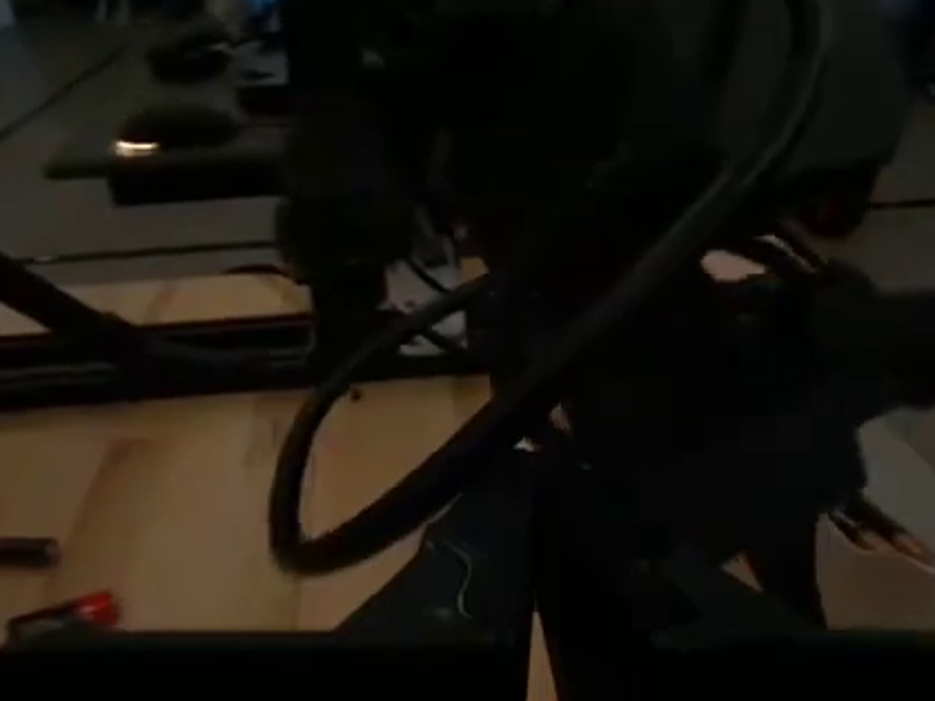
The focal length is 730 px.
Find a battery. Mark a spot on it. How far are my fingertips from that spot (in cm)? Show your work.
Where the fingertips would meet: pixel (532, 480), depth ~ 10.9 cm
Battery: pixel (85, 613), depth ~ 35.1 cm
Ahead = object depth - fingertip depth = 35.1 - 10.9 = 24.2 cm
Right of the fingertips ~ -19.5 cm
Down from the fingertips ~ 10.7 cm
Total distance = sqrt(ahead**2 + right**2 + down**2) = sqrt(24.2**2 + (-19.5)**2 + 10.7**2) = 32.9 cm
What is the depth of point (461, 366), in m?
0.522
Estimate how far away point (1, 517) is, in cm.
42.1
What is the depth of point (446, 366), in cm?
52.1
